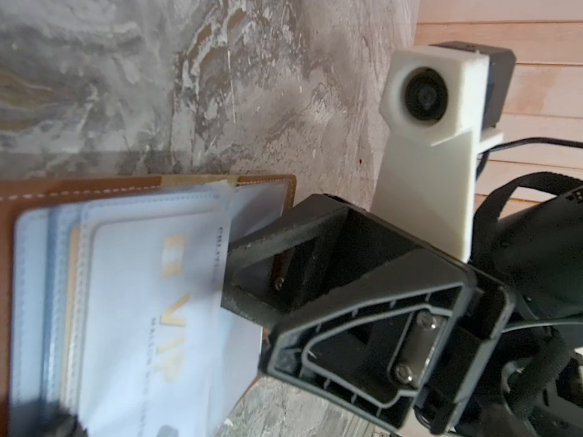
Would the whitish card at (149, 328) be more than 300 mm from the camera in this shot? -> No.
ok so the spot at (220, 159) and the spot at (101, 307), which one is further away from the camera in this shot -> Of the spot at (220, 159) and the spot at (101, 307), the one sitting further away is the spot at (220, 159).
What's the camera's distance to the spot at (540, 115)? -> The range from the camera to the spot at (540, 115) is 600 mm.
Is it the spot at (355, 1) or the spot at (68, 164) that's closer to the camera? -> Comparing the spot at (355, 1) and the spot at (68, 164), the smaller distance from the camera belongs to the spot at (68, 164).
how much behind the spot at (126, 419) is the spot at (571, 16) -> The additional distance from the camera to the spot at (571, 16), beyond the spot at (126, 419), is 454 mm.
